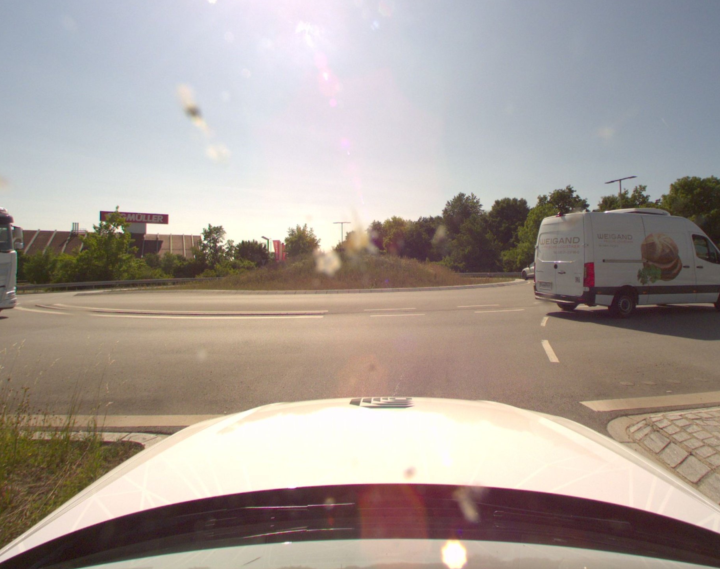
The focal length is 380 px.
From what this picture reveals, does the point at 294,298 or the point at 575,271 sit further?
the point at 294,298

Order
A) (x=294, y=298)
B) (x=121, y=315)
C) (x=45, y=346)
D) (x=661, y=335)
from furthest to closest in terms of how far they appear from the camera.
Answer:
(x=294, y=298), (x=121, y=315), (x=45, y=346), (x=661, y=335)

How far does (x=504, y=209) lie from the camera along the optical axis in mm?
65581

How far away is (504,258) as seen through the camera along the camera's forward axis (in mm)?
49009

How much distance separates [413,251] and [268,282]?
4491cm

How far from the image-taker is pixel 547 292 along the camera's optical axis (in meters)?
9.58

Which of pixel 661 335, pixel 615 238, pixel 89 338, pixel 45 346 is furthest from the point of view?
pixel 615 238

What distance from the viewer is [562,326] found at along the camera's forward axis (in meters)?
7.99

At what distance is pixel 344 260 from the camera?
29.1 meters

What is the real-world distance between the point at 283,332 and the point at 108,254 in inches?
1872

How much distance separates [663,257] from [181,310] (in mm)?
13975

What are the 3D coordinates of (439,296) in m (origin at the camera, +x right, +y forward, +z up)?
(3.21, 15.18, -0.44)

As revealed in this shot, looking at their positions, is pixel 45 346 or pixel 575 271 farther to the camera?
pixel 575 271

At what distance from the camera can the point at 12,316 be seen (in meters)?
12.7

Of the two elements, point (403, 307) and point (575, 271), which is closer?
point (575, 271)

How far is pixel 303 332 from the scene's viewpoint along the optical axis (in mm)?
8029

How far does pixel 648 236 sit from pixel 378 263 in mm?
18293

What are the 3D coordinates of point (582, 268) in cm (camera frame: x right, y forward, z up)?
(522, 870, 38)

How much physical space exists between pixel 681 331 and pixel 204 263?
60.9 m

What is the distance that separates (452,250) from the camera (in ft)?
192

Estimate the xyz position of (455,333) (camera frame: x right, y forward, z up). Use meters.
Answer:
(1.87, 7.43, -0.92)

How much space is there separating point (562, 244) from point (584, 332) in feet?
8.44

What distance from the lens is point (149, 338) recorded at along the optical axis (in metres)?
7.98
